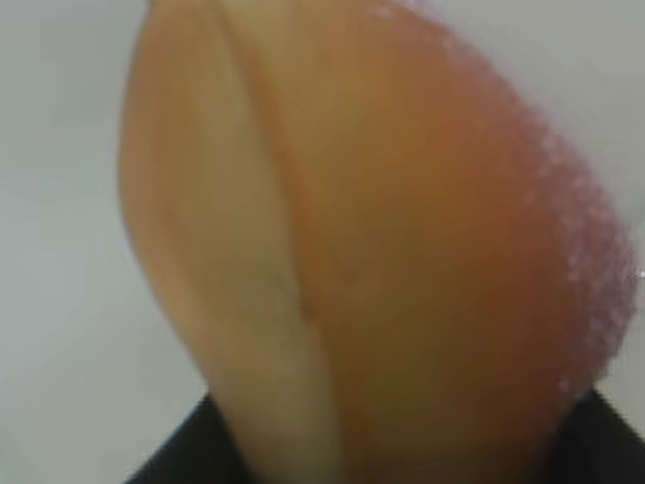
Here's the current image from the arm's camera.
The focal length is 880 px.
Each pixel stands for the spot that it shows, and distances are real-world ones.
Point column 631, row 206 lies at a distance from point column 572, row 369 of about 9.3 cm.
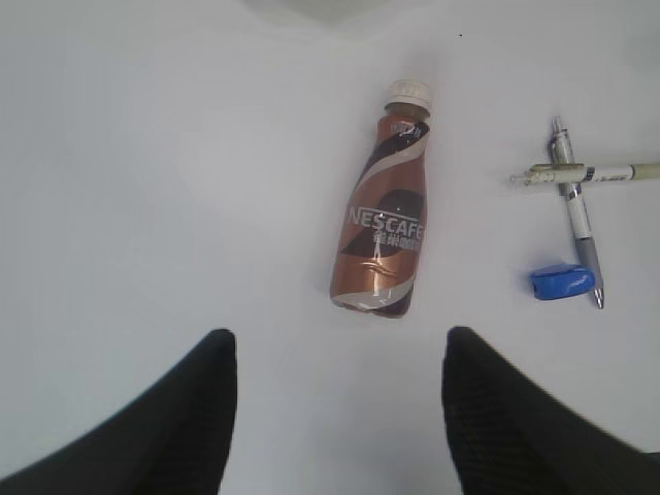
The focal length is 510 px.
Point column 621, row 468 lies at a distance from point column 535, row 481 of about 1.1 cm.
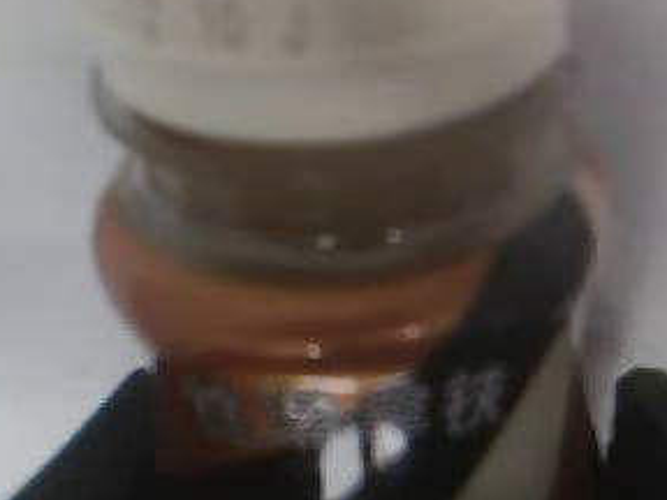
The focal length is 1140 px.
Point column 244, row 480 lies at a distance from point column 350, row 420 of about 0.9 cm.
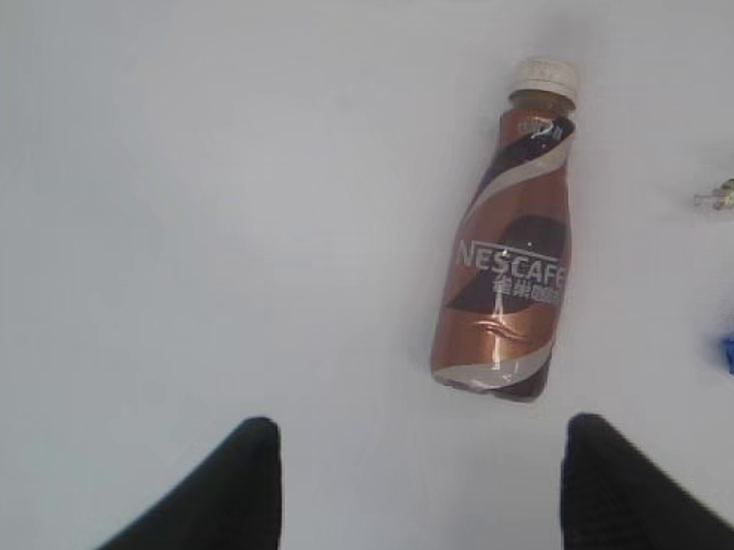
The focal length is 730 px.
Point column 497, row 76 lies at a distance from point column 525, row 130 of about 5.7 cm.
